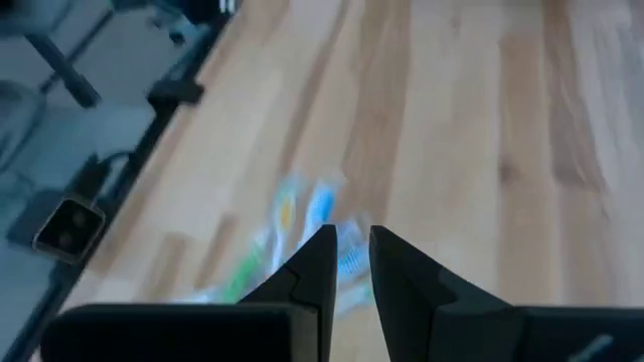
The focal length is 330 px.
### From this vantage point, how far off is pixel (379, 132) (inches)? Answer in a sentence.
The camera is 12.1 in from pixel (379, 132).

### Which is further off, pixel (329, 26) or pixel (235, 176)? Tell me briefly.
Pixel (329, 26).

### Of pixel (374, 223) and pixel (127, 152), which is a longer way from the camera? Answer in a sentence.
The farther one is pixel (127, 152).

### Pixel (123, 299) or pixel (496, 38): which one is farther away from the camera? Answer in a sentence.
Pixel (496, 38) is deeper.

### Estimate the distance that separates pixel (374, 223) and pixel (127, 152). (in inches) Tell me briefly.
9.9 in or so.

